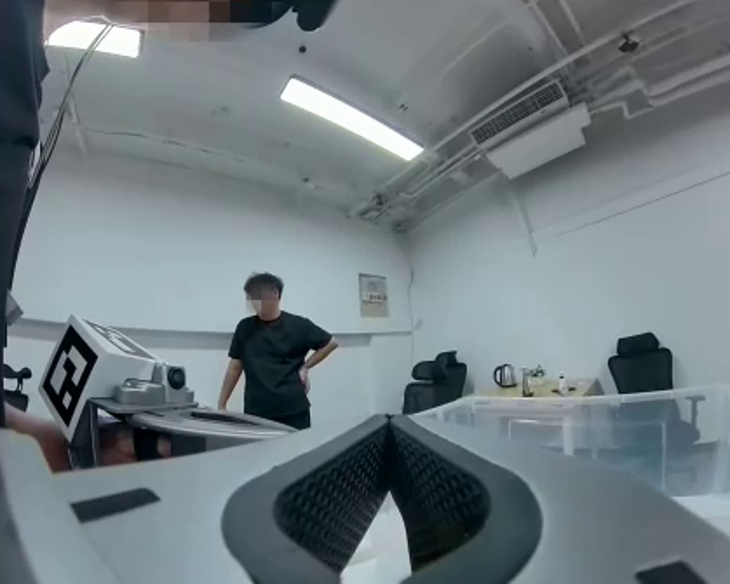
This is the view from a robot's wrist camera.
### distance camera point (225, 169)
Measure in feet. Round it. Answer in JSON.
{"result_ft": 8}

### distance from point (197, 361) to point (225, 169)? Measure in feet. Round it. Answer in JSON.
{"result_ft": 6}

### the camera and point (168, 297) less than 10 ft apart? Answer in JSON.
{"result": true}

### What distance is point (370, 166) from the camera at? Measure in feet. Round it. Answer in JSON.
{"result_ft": 9}

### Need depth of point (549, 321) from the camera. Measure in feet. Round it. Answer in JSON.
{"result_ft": 7}

